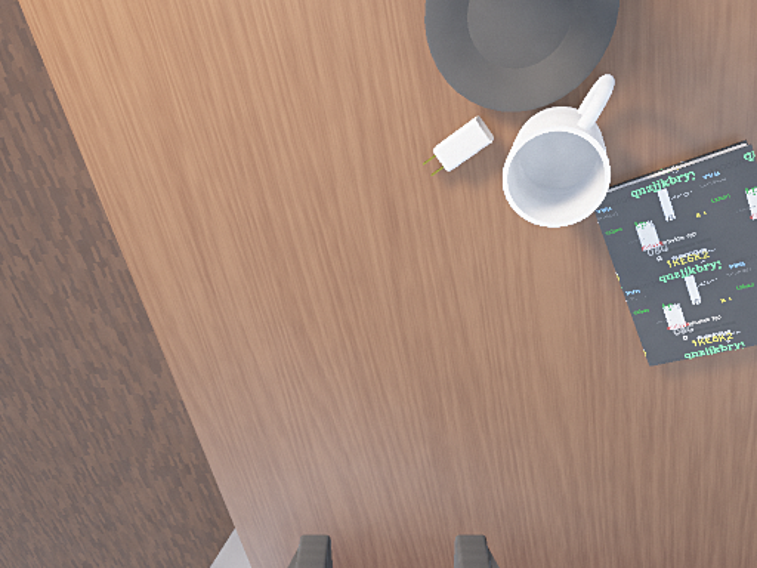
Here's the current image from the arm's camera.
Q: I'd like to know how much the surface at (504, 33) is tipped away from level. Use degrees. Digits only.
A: 0
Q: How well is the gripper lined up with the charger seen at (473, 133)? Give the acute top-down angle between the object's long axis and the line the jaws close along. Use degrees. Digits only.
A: 38
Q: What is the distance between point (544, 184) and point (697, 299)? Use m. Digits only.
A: 0.168
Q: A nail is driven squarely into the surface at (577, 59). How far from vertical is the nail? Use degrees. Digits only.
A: 27
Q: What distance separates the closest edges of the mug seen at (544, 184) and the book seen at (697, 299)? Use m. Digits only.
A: 0.011
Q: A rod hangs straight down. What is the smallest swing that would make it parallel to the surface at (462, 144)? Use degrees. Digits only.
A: 89
